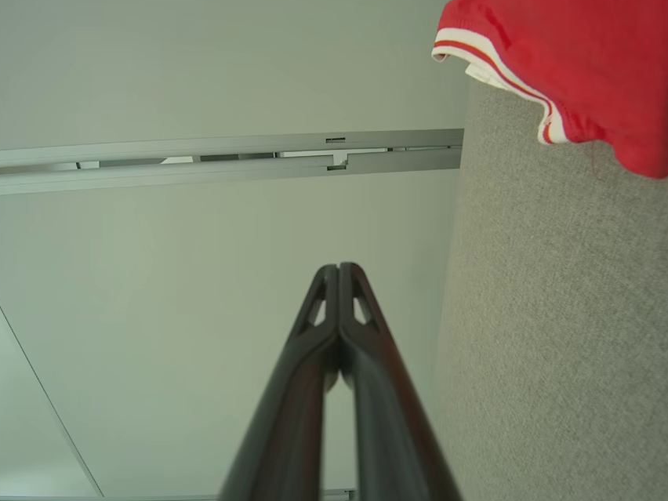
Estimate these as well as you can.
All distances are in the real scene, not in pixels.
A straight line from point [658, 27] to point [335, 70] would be 380 millimetres long.
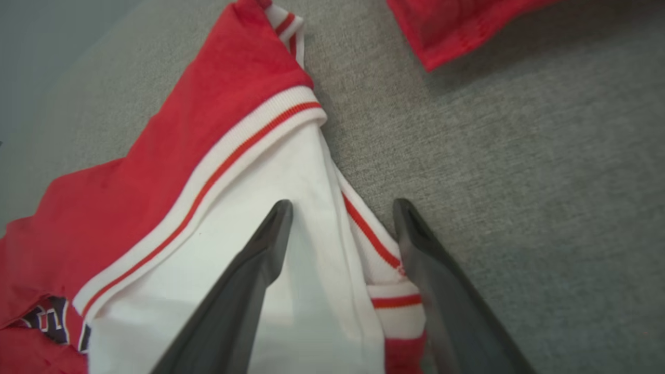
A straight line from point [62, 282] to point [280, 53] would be 216 millimetres long.
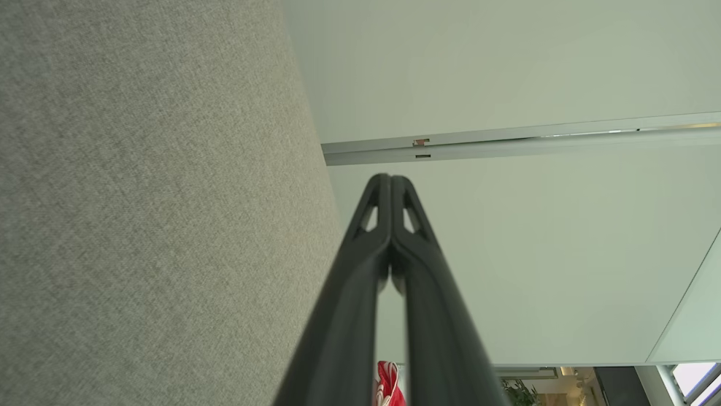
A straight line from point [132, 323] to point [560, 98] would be 721 millimetres long.
